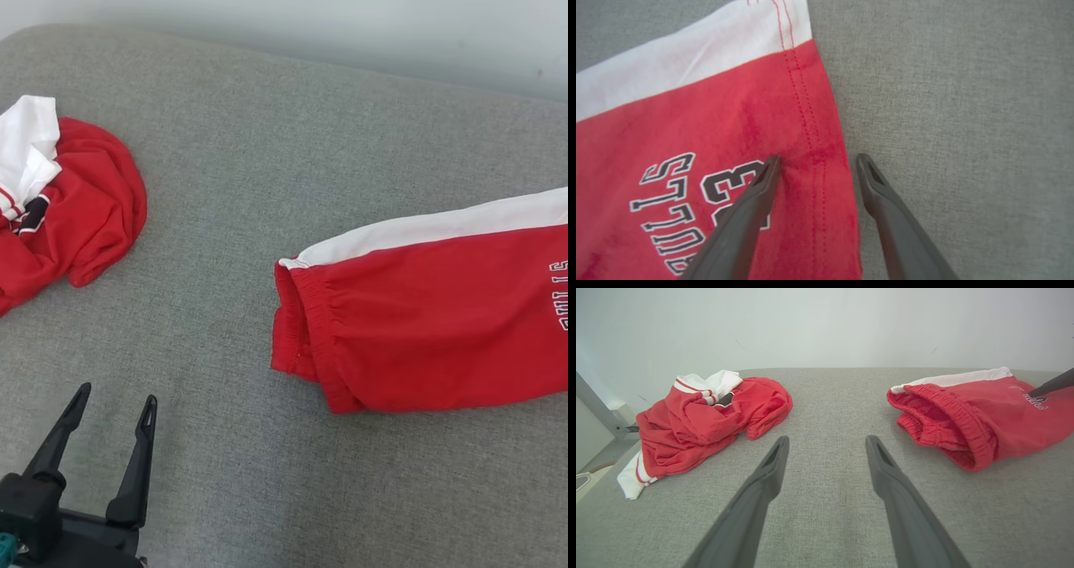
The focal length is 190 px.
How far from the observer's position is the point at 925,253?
0.192 feet

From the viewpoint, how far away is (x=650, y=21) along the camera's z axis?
0.129 meters

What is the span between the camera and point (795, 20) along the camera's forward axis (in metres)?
0.114

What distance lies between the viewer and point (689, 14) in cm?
12.5

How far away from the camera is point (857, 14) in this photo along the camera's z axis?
0.361ft

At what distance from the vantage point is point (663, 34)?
125mm

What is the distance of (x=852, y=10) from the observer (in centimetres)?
11.1

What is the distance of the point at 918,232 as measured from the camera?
0.065 m

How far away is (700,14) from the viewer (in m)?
0.123

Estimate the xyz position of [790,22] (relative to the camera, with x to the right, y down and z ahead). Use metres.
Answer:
(-0.021, -0.080, 0.113)

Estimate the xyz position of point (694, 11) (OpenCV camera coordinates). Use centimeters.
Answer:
(-8.9, -9.8, 12.4)
